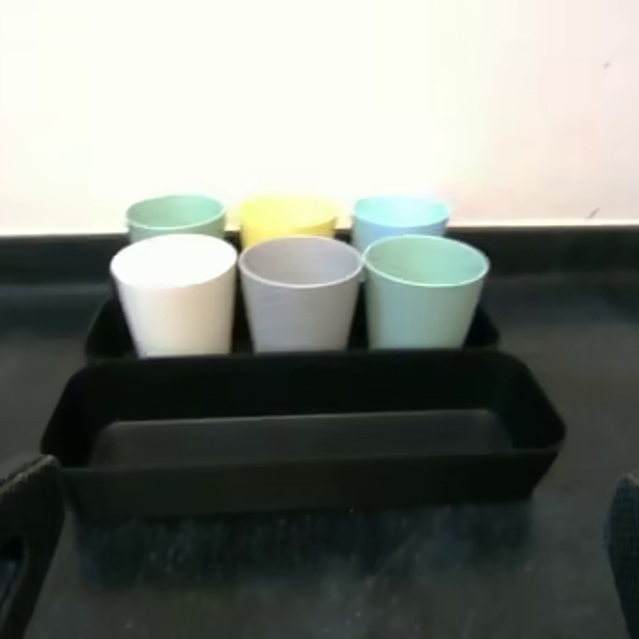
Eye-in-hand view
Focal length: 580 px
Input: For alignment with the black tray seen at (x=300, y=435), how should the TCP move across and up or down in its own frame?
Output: The gripper should go 0.016 m left and 0.139 m down.
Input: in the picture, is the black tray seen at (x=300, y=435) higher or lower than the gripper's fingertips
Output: In the picture, the black tray seen at (x=300, y=435) appears higher than the gripper's fingertips.
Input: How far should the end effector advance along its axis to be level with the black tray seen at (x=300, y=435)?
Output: Roughly 0.203 m.
